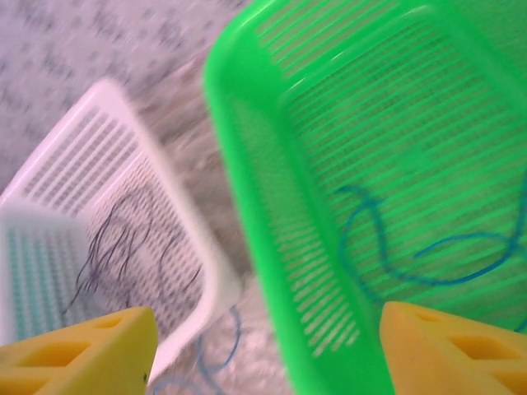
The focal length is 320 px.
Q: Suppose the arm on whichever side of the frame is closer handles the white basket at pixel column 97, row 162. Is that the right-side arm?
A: No.
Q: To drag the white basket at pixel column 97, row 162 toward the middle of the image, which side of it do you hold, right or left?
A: Right.
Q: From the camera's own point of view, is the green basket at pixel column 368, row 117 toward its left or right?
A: Right.
